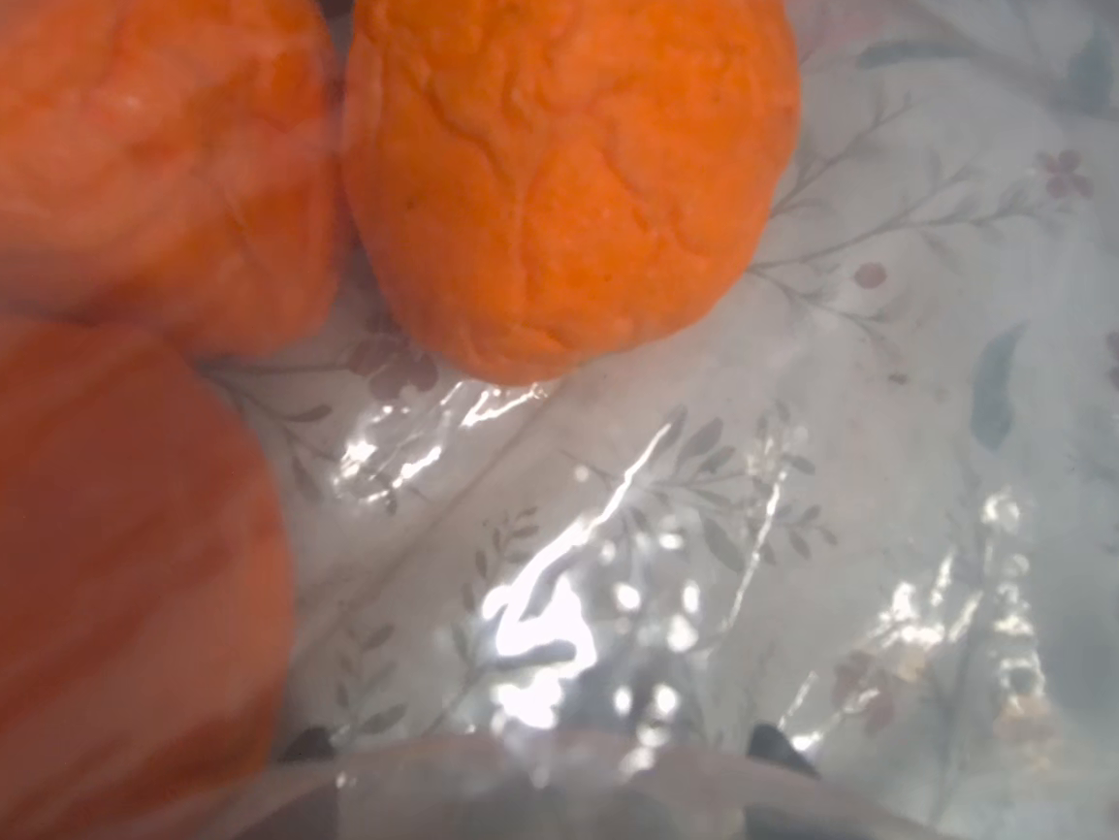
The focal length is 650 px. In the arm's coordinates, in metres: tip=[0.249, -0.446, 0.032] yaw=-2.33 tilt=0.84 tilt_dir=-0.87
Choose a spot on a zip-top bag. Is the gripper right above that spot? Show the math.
Zip-top bag: pixel (814, 512)
Going straight down, the gripper lands at: (525, 744)
Gap right in the picture: about 0.055 m
Gap up in the picture: about 0.037 m
Picture right, in the arm's axes = (cos(yaw), sin(yaw)) = (cos(-2.33), sin(-2.33)) = (-0.688, -0.725)
Picture up, in the arm's axes = (-sin(yaw), cos(yaw)) = (0.725, -0.688)
Move = gap right * picture right + gap up * picture up = 0.055 * (-0.688, -0.725) + 0.037 * (0.725, -0.688) = (-0.011, -0.065) m
New position = tip + move = (0.249, -0.446) + (-0.011, -0.065) = (0.238, -0.511) m
Distance to move = sqrt((-0.011)^2 + (-0.065)^2) = 0.066 m
Lined up (within 0.02 m)? 0.066 >= 0.02, so no
